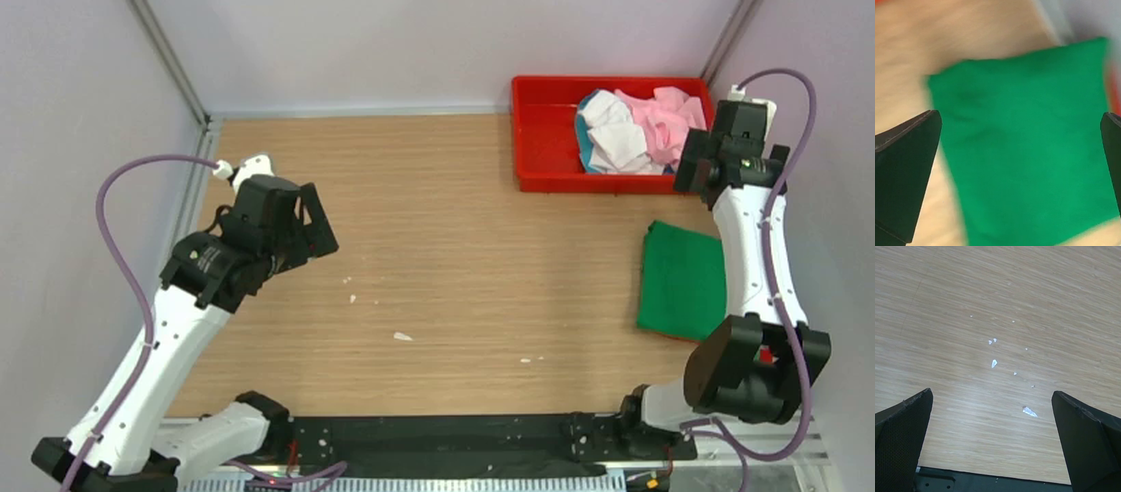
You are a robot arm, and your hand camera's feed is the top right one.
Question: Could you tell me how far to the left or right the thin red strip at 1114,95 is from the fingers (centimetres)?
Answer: right: 12.1

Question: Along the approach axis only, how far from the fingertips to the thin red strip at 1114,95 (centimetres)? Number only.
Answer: 14.6

